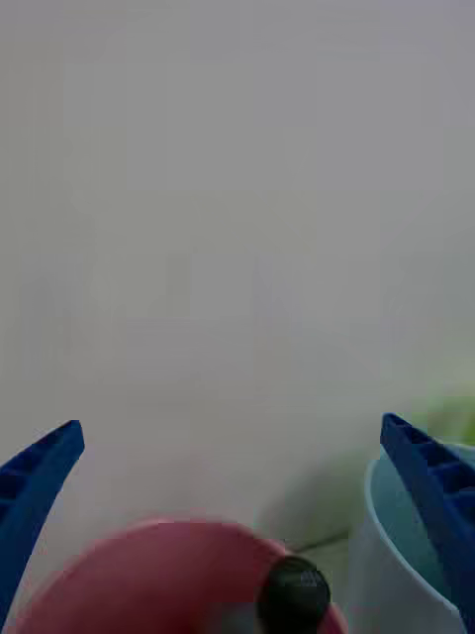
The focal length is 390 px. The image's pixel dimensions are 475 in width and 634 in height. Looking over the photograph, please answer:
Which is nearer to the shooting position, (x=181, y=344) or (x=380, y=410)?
(x=181, y=344)

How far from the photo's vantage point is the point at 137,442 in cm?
31.9

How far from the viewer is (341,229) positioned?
12.10 inches

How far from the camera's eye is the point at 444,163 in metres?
0.315

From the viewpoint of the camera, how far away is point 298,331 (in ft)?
1.089

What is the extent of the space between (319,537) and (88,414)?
325 millimetres

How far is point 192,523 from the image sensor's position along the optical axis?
23.7 centimetres

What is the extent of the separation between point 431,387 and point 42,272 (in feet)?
1.288

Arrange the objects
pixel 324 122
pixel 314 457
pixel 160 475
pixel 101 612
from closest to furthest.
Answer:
pixel 101 612 → pixel 324 122 → pixel 160 475 → pixel 314 457

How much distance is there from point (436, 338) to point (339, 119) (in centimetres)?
23.8

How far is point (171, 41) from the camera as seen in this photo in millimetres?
224

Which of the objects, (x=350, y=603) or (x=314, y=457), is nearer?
(x=350, y=603)

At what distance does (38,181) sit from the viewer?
22.6 cm

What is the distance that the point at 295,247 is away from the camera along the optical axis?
11.82 inches

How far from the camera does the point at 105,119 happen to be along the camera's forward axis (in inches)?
8.92

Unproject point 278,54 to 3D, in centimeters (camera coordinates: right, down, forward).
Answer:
(2.7, -16.9, 24.6)

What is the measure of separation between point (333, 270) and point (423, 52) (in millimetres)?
167

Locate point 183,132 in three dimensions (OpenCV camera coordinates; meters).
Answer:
(-0.033, -0.117, 0.243)

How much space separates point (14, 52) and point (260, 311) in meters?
0.220

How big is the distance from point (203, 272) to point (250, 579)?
20.4 centimetres

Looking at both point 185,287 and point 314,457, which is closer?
point 185,287

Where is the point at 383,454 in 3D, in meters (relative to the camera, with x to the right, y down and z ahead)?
(0.117, 0.107, 0.308)

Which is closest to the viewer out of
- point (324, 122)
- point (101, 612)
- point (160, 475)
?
point (101, 612)
